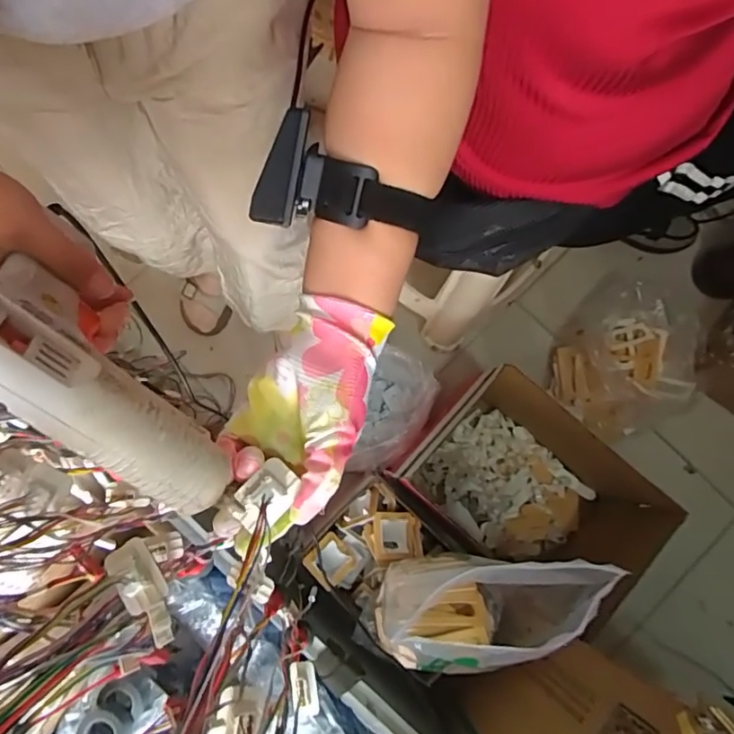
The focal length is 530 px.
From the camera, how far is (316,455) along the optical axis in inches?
12.39

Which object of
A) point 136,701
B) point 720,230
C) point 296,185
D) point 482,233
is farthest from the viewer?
point 720,230

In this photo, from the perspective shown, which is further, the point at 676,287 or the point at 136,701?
the point at 676,287

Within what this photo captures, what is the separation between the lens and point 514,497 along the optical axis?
102.9 cm

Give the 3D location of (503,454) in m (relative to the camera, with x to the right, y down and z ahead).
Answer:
(0.257, 0.168, 1.050)

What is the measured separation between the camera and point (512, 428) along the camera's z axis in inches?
42.60

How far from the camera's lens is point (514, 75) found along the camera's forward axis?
15.77 inches

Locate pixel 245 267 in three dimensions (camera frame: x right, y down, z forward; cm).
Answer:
(-16.7, -13.5, 69.7)

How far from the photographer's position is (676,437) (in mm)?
1128

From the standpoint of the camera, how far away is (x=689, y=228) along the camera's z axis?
3.859 feet

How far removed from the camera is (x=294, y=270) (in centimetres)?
76.0

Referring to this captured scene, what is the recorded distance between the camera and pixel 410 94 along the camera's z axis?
0.287 m

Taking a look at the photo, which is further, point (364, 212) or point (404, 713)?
point (404, 713)

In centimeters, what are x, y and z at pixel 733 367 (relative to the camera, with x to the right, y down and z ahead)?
(68.5, 0.0, 107.7)

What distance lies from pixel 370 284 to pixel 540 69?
0.687 ft

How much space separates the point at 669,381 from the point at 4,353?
3.891 ft

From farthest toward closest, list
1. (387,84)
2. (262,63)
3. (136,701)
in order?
(136,701) → (262,63) → (387,84)

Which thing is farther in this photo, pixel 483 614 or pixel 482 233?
pixel 483 614

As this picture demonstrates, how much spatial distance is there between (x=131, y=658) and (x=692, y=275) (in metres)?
1.311

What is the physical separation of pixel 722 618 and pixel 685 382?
496 mm

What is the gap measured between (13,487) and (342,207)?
11.57 inches

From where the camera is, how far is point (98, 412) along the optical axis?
0.733ft

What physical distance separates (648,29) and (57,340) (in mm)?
383
